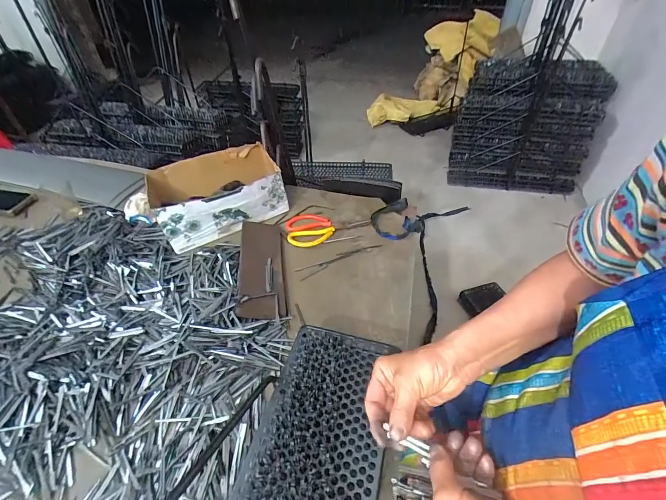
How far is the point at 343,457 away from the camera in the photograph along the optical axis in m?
0.359

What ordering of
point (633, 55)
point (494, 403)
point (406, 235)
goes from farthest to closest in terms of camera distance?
point (633, 55) > point (406, 235) > point (494, 403)

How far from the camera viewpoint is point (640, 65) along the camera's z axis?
43.78 inches

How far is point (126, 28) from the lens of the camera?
1.364 m

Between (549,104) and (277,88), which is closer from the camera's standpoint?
(549,104)

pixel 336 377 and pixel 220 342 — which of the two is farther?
pixel 220 342

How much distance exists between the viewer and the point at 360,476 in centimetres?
34.6

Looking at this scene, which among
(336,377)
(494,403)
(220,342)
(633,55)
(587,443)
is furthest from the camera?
(633,55)

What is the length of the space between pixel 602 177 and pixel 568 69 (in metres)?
0.469

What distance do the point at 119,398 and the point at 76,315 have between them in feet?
0.741

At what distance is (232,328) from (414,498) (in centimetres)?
36.2

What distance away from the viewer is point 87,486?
0.411 metres

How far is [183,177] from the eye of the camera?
2.679ft

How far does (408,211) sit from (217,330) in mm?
488

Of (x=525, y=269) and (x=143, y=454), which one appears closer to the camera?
(x=143, y=454)

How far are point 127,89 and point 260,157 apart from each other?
0.997 metres

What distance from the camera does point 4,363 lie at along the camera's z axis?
526mm

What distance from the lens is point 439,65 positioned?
86.76 inches

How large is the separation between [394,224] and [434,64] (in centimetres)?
194.7

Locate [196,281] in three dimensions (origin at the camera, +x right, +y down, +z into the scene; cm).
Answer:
(-25.5, 5.9, 61.6)

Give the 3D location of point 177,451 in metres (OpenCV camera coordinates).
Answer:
(-0.201, 0.260, 0.424)

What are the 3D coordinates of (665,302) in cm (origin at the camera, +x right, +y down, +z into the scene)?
(20.2, 3.2, 19.9)

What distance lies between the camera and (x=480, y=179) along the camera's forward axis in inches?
63.07
